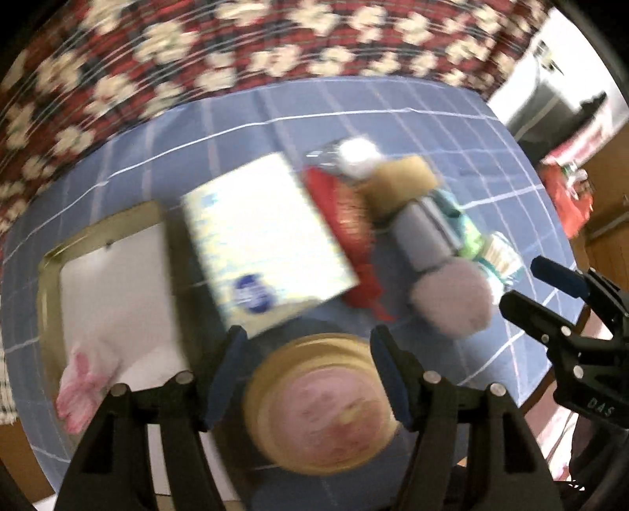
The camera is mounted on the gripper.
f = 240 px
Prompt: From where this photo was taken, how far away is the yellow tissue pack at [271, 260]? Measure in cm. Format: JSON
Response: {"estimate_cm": 16.2}

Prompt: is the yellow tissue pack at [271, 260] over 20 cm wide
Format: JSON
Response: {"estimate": false}

